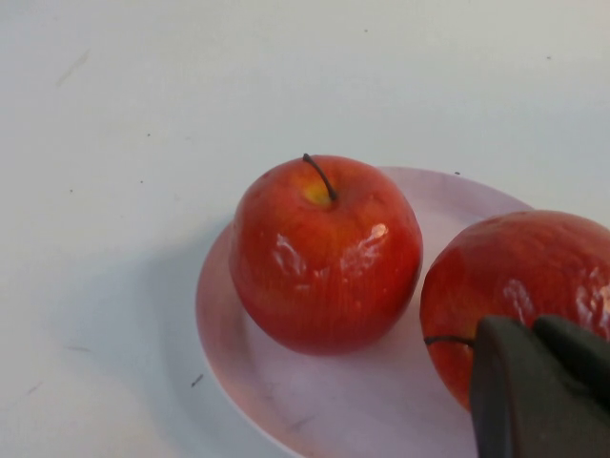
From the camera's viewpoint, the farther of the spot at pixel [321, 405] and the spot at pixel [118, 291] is the spot at pixel [118, 291].
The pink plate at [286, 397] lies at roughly 23 centimetres from the camera.
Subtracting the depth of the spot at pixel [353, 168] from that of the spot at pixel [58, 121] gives 15 centimetres.
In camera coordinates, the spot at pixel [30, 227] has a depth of 31 centimetres.
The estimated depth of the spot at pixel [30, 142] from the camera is 36 centimetres.
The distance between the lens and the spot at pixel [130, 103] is 40 centimetres.
